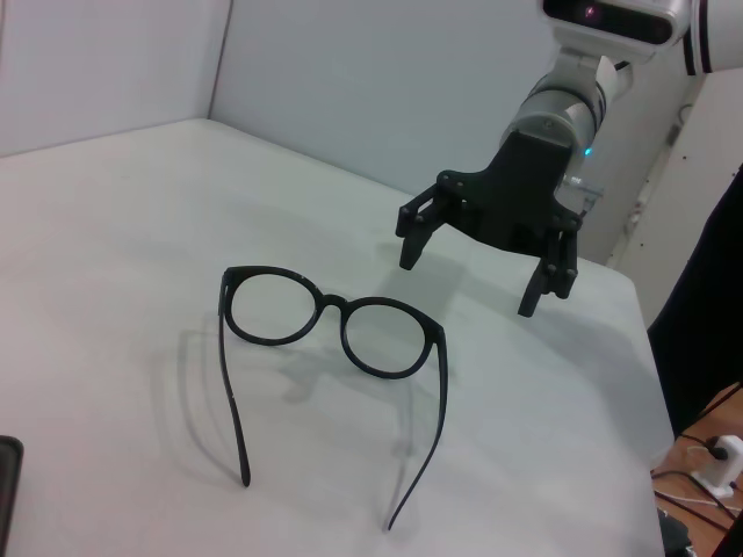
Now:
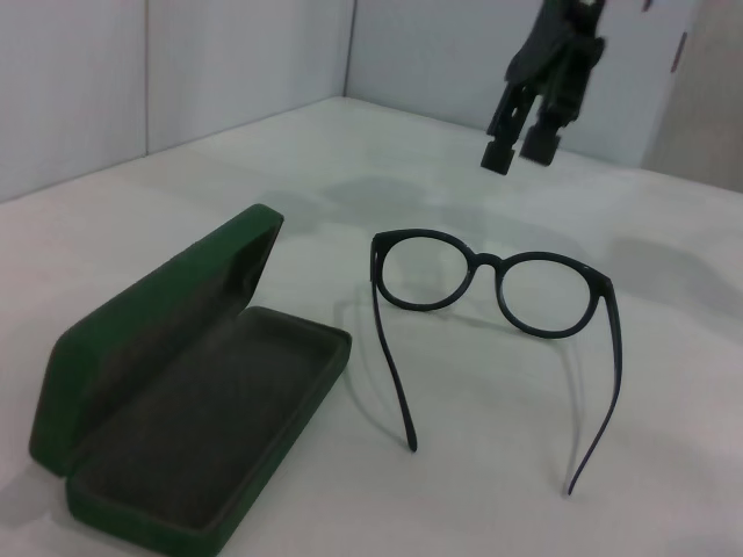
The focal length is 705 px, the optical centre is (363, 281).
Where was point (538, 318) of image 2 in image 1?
[377, 359]
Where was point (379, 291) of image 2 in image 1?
[226, 324]
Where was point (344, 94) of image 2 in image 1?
[209, 116]
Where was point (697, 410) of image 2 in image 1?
[507, 453]
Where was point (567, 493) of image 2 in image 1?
[387, 529]
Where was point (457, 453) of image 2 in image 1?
[289, 489]
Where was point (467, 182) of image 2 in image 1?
[323, 221]
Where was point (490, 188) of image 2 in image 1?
[344, 229]
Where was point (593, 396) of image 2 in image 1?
[419, 436]
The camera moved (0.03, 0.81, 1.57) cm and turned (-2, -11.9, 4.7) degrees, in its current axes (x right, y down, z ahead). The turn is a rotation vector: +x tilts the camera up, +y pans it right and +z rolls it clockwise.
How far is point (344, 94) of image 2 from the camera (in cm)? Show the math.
Same point in image 1: (209, 116)
Lens distortion: small
Corrected for the turn = (209, 116) rotated by (2, 11.9, -4.7) degrees = (343, 101)
Shift in y = 101 - 94 = 7 px, too small to triangulate
Depth ≈ 95.2 cm
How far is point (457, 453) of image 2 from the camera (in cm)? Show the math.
Same point in image 1: (289, 489)
Lens distortion: small
Corrected for the turn = (289, 489) rotated by (2, 11.9, -4.7) degrees = (452, 462)
Shift in y = 462 - 453 = 9 px, too small to triangulate
Depth ≈ 33.7 cm
